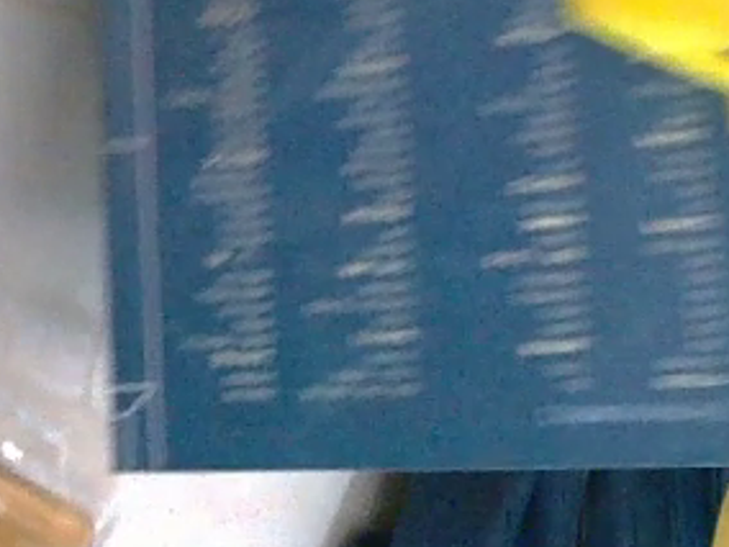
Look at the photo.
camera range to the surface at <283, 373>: 20.1 centimeters
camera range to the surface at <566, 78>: 19.4 centimeters
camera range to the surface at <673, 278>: 19.4 centimeters
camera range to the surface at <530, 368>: 19.9 centimeters
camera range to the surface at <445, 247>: 19.7 centimeters
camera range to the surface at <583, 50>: 19.3 centimeters
